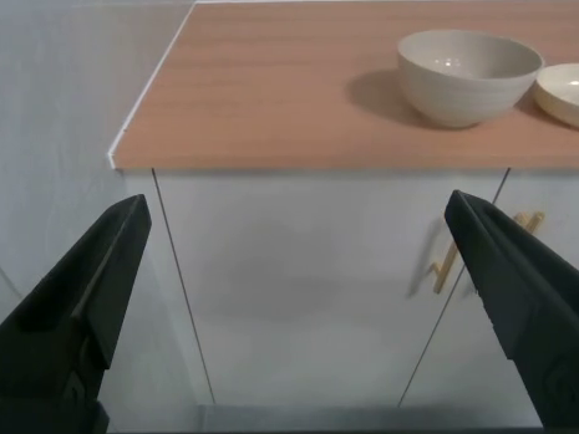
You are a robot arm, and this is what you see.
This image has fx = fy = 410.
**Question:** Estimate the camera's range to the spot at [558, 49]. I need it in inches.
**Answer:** Roughly 25.7 in.

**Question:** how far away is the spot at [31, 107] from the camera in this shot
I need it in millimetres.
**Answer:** Roughly 231 mm.

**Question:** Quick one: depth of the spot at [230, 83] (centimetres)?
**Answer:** Roughly 49.1 cm.

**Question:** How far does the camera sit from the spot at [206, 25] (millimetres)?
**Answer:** Roughly 653 mm.

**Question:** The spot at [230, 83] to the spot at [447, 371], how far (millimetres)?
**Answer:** Roughly 605 mm.

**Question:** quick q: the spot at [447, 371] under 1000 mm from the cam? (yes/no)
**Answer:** Yes.

